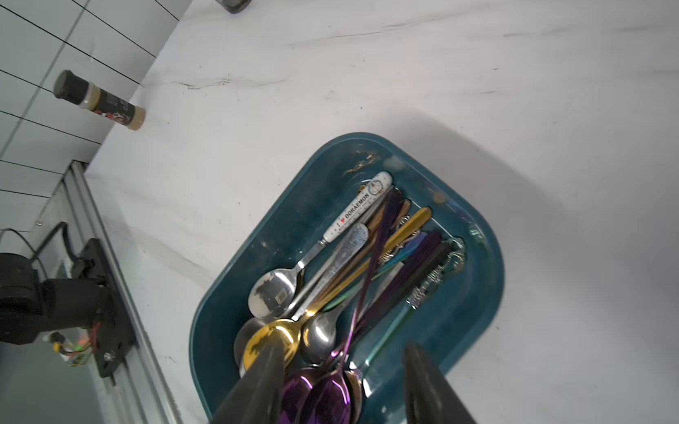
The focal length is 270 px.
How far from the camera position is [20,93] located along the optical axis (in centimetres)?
44.2

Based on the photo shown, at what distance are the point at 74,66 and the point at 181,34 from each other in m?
0.19

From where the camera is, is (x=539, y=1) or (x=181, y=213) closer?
(x=539, y=1)

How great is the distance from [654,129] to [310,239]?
27.3 cm

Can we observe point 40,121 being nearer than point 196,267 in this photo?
No

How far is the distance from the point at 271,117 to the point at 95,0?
0.39 m

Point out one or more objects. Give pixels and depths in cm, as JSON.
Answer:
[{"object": "spoon", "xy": [330, 398], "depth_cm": 22.3}, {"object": "storage box", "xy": [482, 310], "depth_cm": 15.6}]

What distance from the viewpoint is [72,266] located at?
1.476ft

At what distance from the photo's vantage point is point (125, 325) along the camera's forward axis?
375 mm

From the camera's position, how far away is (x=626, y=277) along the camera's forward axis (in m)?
0.18

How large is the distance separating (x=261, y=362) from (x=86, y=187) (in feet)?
2.03

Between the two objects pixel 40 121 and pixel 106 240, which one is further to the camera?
pixel 40 121

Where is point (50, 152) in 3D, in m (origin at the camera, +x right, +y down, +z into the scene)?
(-0.542, -0.104, 0.514)

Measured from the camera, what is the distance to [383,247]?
0.24 metres

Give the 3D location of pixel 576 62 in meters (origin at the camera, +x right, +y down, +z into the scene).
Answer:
(0.186, -0.110, 0.211)

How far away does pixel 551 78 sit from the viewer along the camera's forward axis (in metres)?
0.22

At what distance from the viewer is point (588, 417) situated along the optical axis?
17.5 centimetres

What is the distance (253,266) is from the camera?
25.5 centimetres
